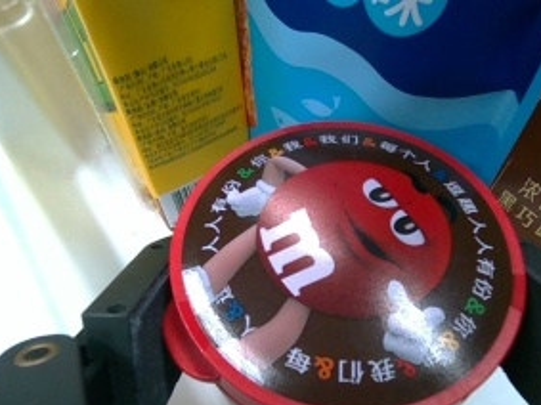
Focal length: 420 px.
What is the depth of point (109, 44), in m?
0.104
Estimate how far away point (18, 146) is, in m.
0.159
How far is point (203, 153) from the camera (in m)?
0.146
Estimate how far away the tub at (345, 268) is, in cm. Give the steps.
Real size ≈ 5.6 cm
Edges: (220, 164), (459, 403)
Size in pixels = √((459 − 220)² + (403 − 164)²) = 338 px
Depth = focal length × real size / size in pixels = 420 × 5.6 / 338 = 7.0 cm
